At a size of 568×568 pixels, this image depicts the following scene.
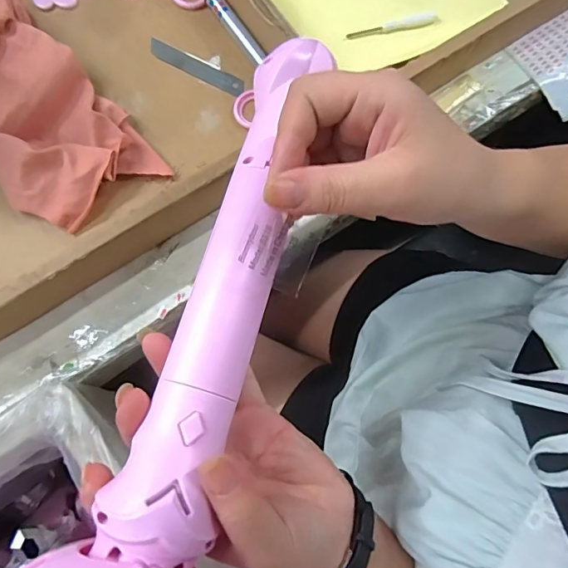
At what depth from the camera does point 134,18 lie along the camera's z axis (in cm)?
43.1

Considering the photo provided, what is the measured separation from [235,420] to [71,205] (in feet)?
0.77

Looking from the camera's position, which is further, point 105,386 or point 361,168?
point 105,386

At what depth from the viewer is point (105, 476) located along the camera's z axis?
0.671 feet

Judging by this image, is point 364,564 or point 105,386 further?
point 105,386

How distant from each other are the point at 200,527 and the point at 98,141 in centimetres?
30.5

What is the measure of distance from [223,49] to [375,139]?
0.28 m

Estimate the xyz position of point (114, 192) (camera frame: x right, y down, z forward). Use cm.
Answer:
(-14.2, -7.7, 39.1)

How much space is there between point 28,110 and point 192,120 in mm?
128

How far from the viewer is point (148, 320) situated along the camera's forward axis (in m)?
0.37

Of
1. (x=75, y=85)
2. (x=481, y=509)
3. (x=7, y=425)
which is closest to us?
(x=481, y=509)

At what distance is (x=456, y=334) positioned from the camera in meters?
0.39

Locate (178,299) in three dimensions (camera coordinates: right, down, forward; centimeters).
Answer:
(-8.4, 1.2, 37.6)

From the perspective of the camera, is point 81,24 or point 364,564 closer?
point 364,564

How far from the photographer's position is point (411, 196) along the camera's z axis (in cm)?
20.1

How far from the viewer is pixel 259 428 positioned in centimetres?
24.7

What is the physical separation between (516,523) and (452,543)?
1.30 inches

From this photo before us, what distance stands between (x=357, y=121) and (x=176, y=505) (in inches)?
6.78

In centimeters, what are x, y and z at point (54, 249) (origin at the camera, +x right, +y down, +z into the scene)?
(-18.5, -2.8, 37.7)

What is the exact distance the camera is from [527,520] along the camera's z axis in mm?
219

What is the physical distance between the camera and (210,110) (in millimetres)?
411

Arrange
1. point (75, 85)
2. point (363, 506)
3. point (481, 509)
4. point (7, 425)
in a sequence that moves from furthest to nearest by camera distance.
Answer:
point (75, 85)
point (7, 425)
point (363, 506)
point (481, 509)

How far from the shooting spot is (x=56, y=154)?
0.36 meters
